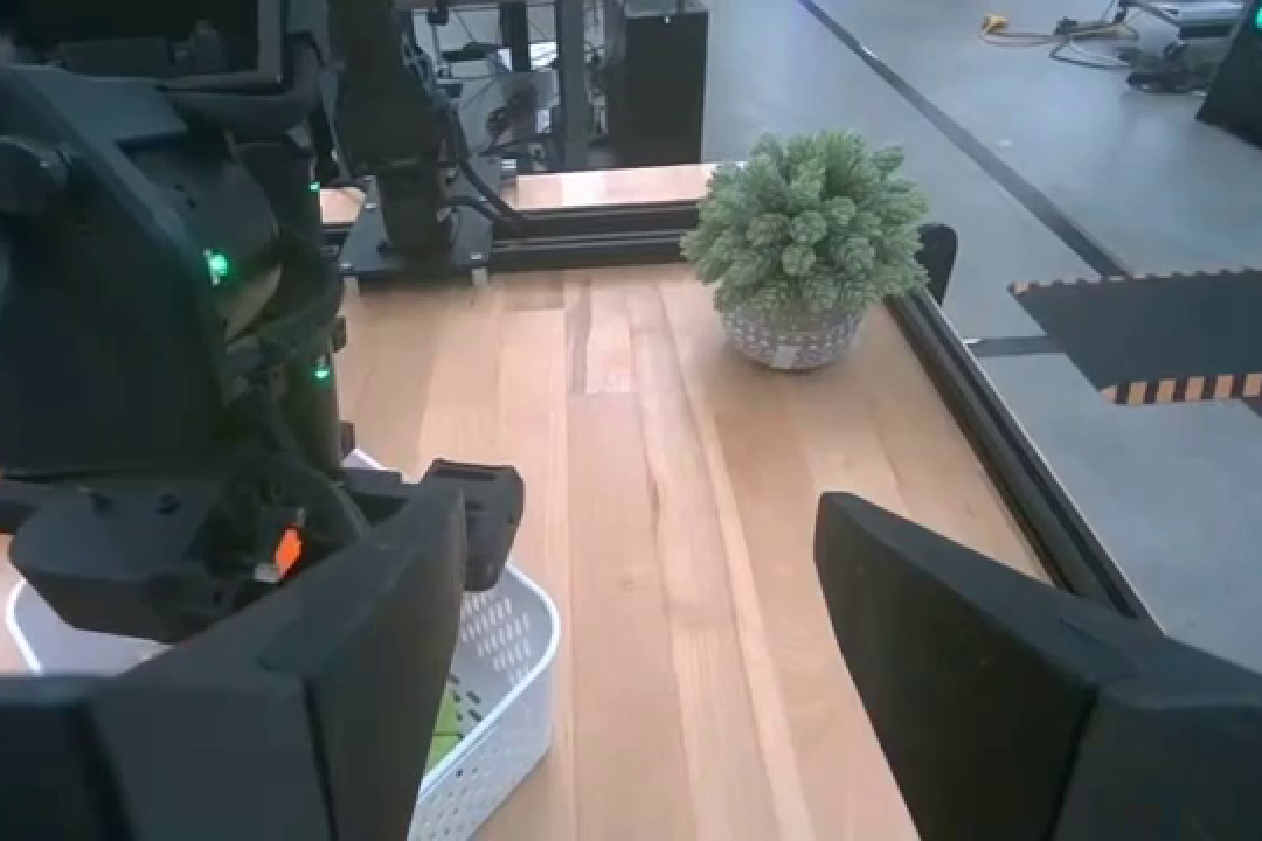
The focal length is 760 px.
how wide would u say the potted plant is
Give it in inches.
Answer: About 5.3 in
So how far away from us is the potted plant in this picture (inches)?
Answer: About 17.2 in
